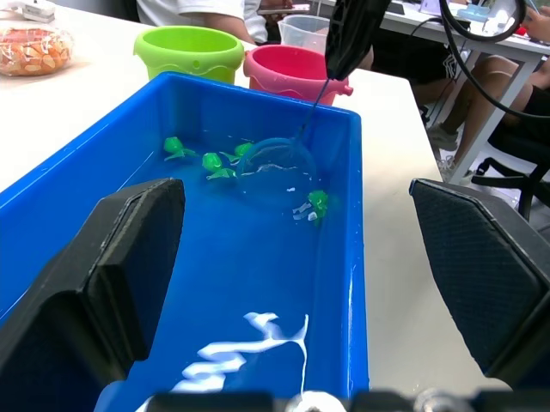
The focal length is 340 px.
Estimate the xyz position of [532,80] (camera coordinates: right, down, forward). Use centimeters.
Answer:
(103.5, -49.7, 133.0)

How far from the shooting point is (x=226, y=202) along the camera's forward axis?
0.275m

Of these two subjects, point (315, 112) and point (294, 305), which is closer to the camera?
point (294, 305)

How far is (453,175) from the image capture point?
1.474 meters

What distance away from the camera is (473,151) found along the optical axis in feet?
4.537

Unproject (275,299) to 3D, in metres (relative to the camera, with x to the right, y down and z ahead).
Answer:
(0.001, 0.060, 0.210)

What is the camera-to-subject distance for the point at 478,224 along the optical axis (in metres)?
0.068

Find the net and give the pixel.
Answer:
(275, 160)

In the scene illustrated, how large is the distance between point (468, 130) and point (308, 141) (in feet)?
4.671

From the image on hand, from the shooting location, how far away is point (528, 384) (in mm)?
59

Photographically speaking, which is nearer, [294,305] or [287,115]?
[294,305]

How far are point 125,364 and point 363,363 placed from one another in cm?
9.1

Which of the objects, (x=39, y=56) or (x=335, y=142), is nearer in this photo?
(x=335, y=142)

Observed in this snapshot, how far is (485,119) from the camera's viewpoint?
4.307 feet

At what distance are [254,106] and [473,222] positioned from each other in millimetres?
259

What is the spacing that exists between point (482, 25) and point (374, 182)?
1.193 m

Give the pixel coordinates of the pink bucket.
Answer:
(292, 70)

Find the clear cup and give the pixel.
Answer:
(300, 31)

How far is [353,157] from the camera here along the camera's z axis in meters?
0.242

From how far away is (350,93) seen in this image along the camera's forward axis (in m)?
0.334
